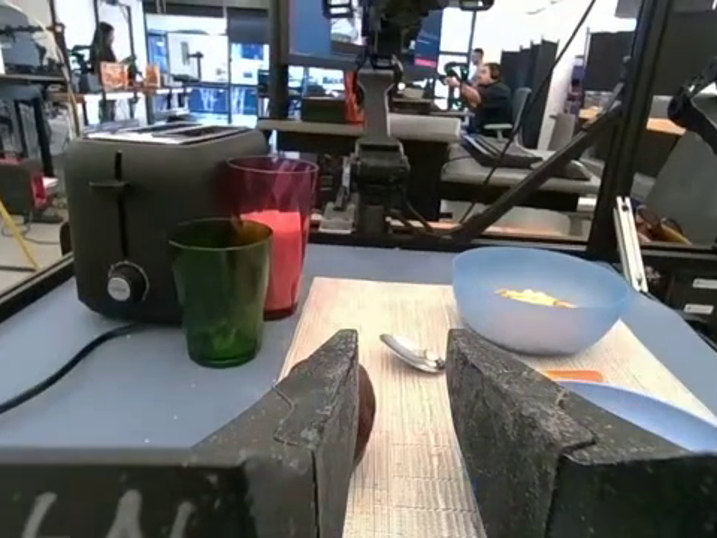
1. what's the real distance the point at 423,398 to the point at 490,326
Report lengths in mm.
107mm
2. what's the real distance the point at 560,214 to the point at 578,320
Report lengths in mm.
659mm
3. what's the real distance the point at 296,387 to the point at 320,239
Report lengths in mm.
669mm
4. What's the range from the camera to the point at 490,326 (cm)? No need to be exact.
45cm
